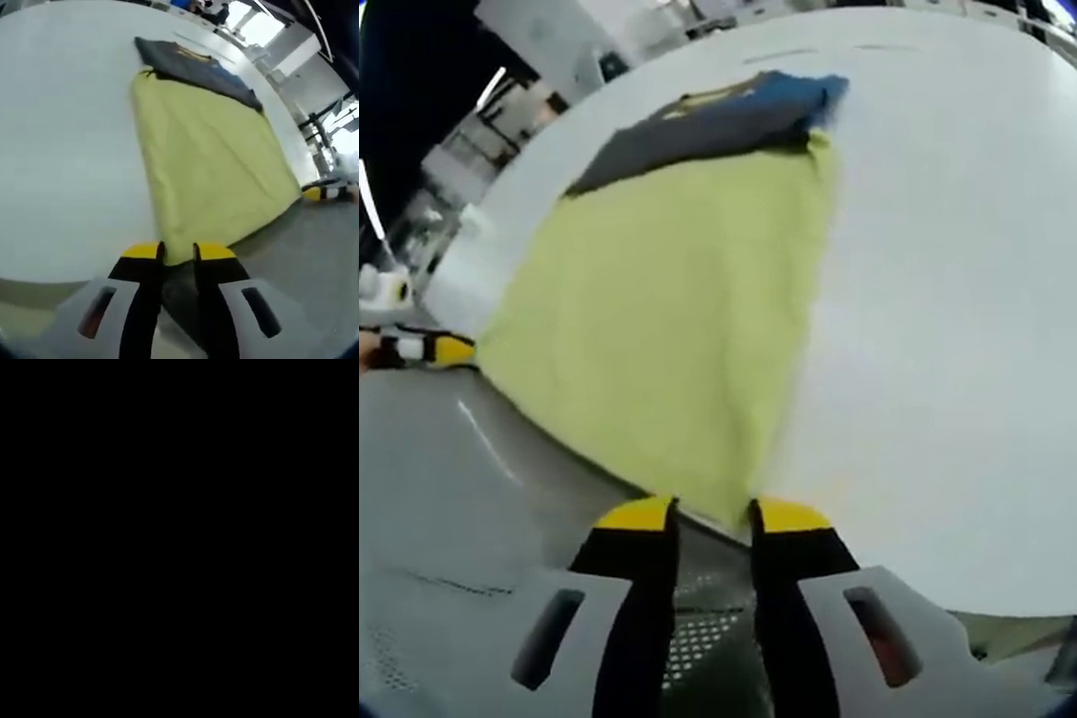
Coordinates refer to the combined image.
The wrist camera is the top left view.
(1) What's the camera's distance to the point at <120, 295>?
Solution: 58 millimeters
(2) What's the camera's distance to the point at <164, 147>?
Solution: 158 millimeters
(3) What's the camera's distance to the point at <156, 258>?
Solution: 89 millimeters
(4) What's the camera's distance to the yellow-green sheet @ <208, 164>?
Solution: 181 millimeters
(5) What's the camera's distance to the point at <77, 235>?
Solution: 95 millimeters
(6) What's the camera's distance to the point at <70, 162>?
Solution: 109 millimeters
